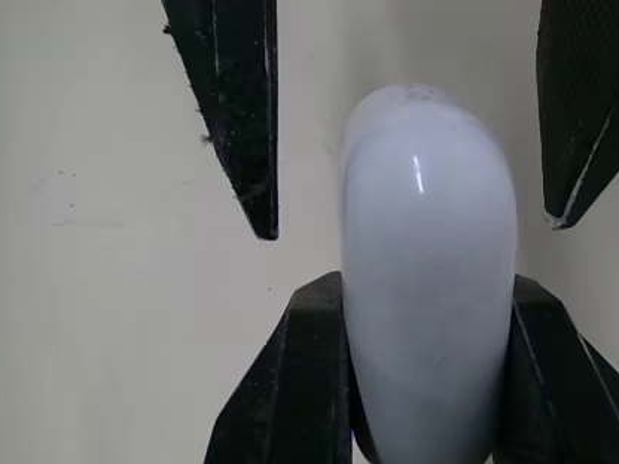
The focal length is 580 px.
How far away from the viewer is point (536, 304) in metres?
0.07

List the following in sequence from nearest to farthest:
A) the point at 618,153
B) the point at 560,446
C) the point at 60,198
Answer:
1. the point at 560,446
2. the point at 618,153
3. the point at 60,198

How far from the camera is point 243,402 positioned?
65mm

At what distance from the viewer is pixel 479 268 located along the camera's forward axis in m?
0.06

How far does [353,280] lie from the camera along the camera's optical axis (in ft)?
0.23

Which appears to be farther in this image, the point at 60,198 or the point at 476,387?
the point at 60,198

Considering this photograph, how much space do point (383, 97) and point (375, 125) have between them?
0.01 meters

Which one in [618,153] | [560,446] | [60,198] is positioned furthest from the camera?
[60,198]

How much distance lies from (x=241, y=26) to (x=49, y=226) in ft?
0.50

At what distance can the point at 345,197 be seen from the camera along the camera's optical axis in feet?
0.24

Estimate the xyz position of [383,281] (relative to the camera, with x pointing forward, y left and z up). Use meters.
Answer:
(0.066, -0.008, -0.006)

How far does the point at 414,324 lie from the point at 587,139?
42 millimetres

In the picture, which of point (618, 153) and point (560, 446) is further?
point (618, 153)

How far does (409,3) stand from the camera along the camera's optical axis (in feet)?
0.66

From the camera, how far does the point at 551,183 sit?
9.1cm

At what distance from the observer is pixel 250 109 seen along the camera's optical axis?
0.246 feet

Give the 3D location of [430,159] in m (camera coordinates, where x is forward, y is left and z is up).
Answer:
(0.064, -0.013, 0.008)

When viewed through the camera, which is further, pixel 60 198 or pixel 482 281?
pixel 60 198

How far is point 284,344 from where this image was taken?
69 millimetres

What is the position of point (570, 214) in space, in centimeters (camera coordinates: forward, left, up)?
(8.9, -4.1, 0.3)

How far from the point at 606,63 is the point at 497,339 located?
4.4cm

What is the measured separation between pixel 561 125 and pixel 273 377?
60mm

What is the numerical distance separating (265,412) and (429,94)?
4.4 cm
